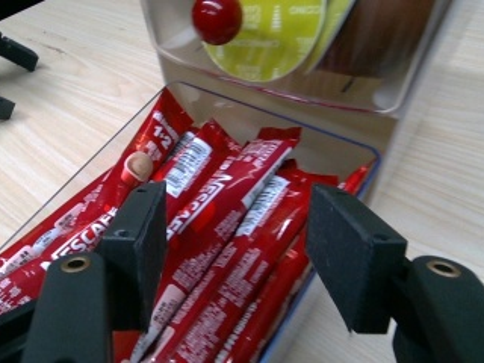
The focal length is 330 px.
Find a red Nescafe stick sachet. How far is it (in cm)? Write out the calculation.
Location: (201, 227)
Edges: (177, 217), (221, 248)
Span in the image = √((221 − 177)² + (248 − 217)²) = 54 px
Actual span ≈ 2.3 cm
Distance from the camera = focal length × actual span ÷ span in the image = 330 × 2.3 ÷ 54 = 14.1 cm
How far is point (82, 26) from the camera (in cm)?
45.9
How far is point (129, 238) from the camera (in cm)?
6.8
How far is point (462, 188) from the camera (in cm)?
21.3
